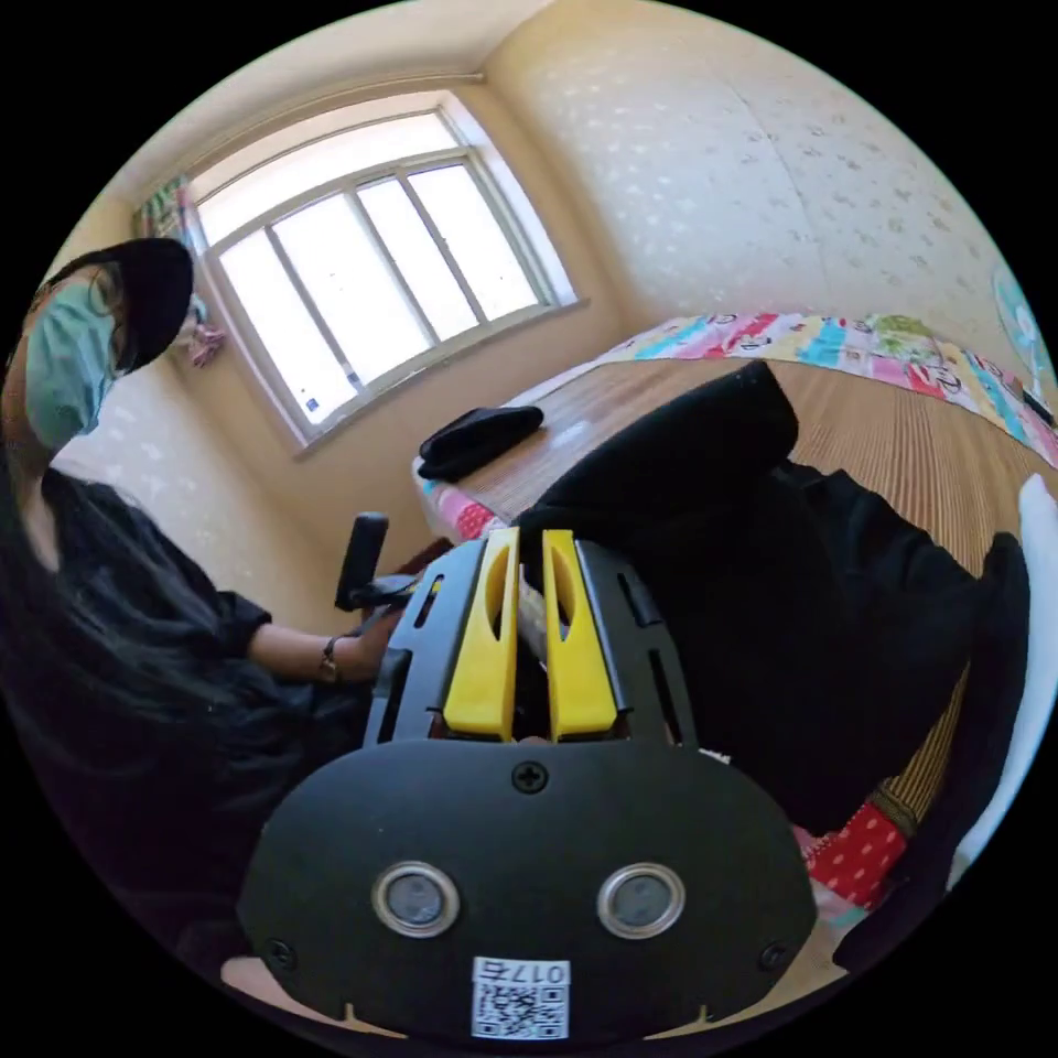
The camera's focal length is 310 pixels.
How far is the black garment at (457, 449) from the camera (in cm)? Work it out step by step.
True span: about 35.2 cm
Endpoints: (419, 474), (526, 406)
Apparent span = sqrt((526 - 419)^2 + (474 - 406)^2) = 127 px
Depth = focal length * true span / apparent span = 310 * 35.2 / 127 = 85.9 cm
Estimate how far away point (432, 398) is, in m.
1.548
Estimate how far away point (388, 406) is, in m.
1.460
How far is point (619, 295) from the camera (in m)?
1.607
